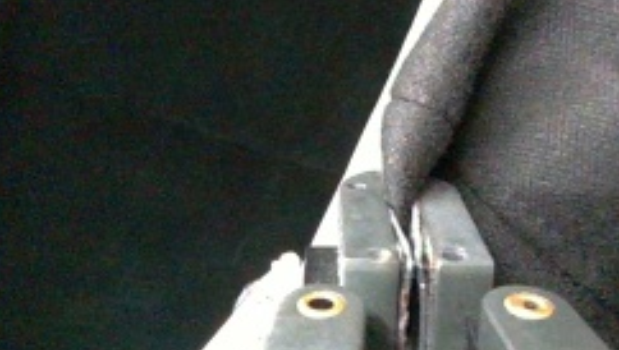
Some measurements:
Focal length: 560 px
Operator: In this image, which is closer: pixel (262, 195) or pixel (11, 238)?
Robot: pixel (11, 238)
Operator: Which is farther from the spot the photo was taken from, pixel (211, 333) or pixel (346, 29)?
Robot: pixel (211, 333)
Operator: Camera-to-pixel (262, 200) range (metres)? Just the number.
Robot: 1.39
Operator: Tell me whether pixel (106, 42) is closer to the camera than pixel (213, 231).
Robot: Yep.
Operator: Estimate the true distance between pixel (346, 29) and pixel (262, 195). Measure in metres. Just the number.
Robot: 0.45
